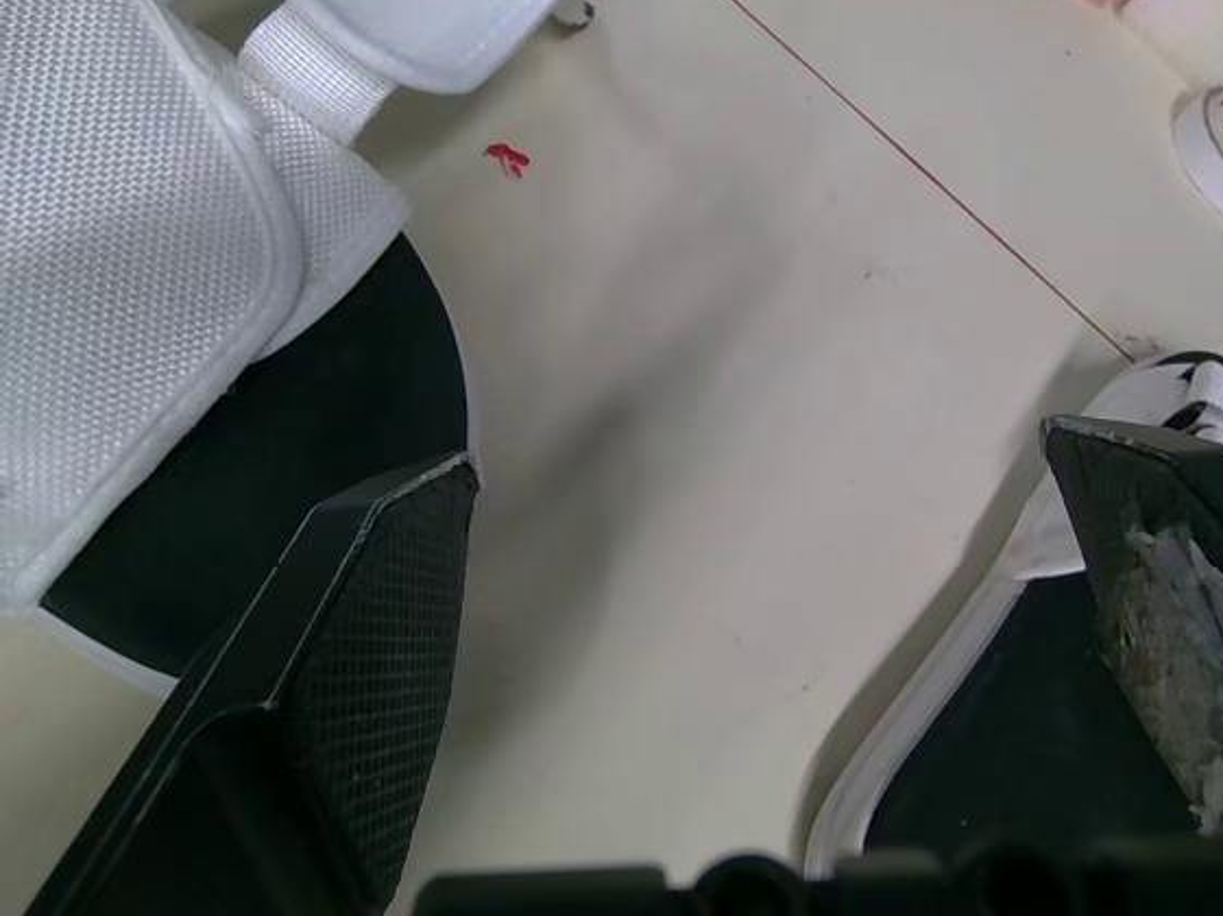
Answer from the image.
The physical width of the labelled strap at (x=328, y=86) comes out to 1.3 cm.
